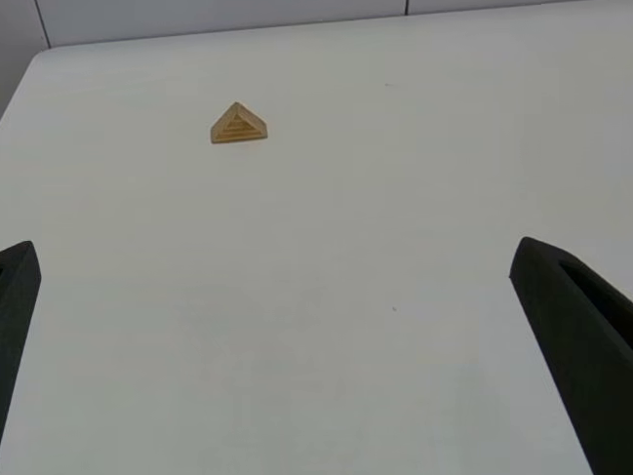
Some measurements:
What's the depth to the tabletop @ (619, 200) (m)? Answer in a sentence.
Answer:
Its depth is about 0.469 m.
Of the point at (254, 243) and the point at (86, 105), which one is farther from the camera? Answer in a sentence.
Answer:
The farther one is the point at (86, 105).
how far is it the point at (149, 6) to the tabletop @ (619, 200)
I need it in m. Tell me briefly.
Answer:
Roughly 0.499 m.
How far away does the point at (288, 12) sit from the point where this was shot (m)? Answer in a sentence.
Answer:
The depth is 0.708 m.
